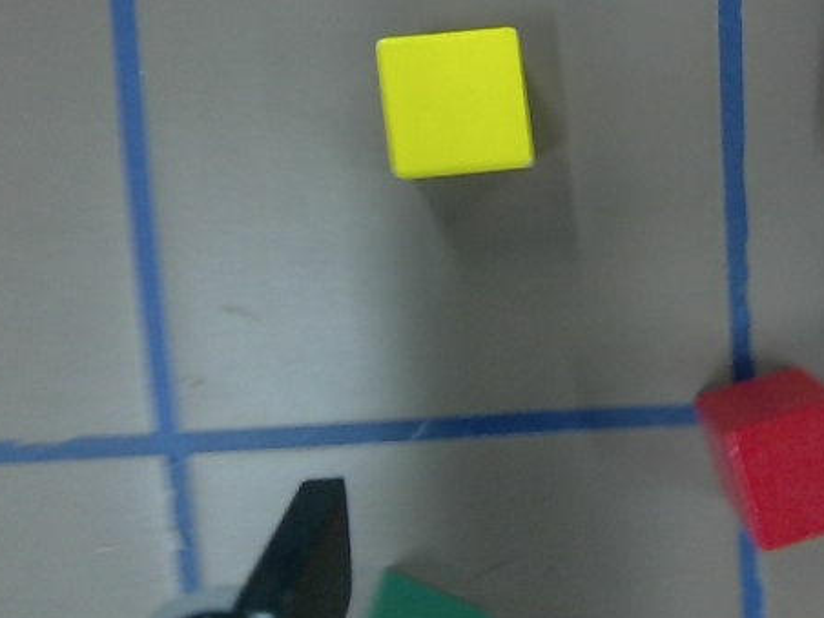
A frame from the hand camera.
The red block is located seventeen centimetres from the end effector's fingertips.
